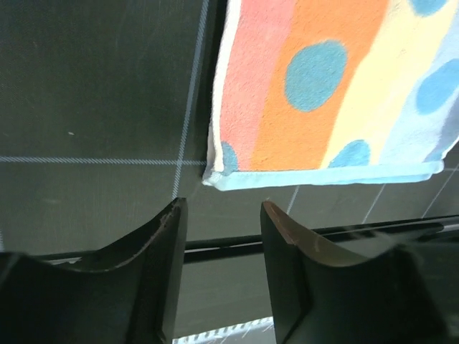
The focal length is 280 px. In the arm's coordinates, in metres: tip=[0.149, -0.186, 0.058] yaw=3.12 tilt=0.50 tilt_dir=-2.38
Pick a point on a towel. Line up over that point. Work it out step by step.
Towel: at (337, 91)
Going straight down, the gripper lands at: (196, 164)
Gap right in the image ≈ 0.101 m
Gap up in the image ≈ 0.042 m
Image right, in the arm's axes = (cos(yaw), sin(yaw)) = (cos(3.12), sin(3.12)) = (-1.000, 0.022)
Image up, in the arm's axes = (-sin(yaw), cos(yaw)) = (-0.022, -1.000)
Move = gap right * image right + gap up * image up = 0.101 * (-1.000, 0.022) + 0.042 * (-0.022, -1.000) = (-0.102, -0.040) m
Target = tip + move = (0.149, -0.186) + (-0.102, -0.040) = (0.047, -0.226) m
Distance to move = sqrt((-0.102)^2 + (-0.040)^2) = 0.110 m
Lined up before the move (within 0.02 m)? 0.110 >= 0.02, so no
